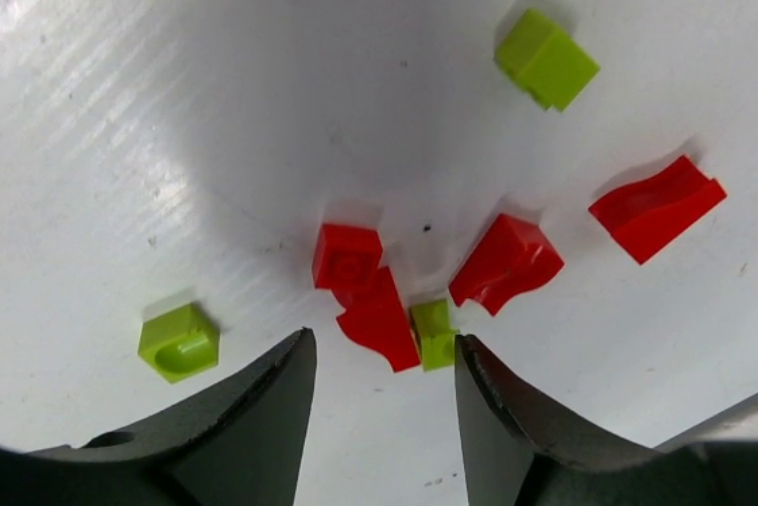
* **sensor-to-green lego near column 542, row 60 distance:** 4.6 in
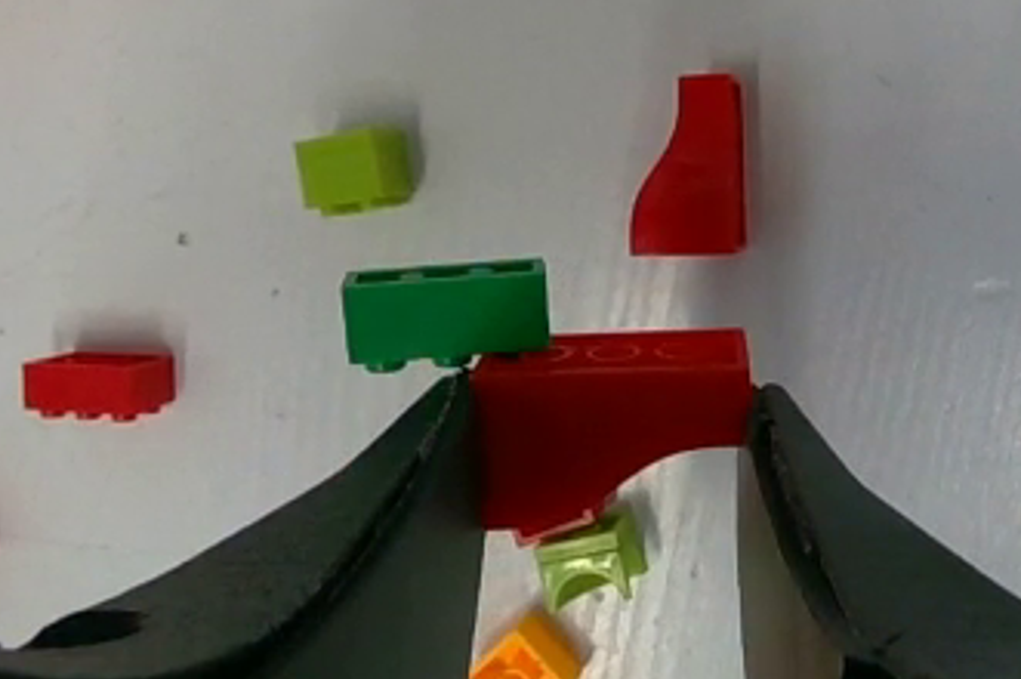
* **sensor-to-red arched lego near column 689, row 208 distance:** 8.4 in
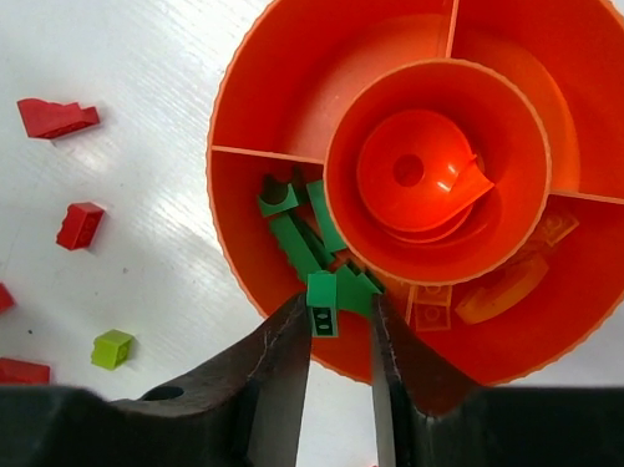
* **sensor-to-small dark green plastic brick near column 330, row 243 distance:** 8.4 in
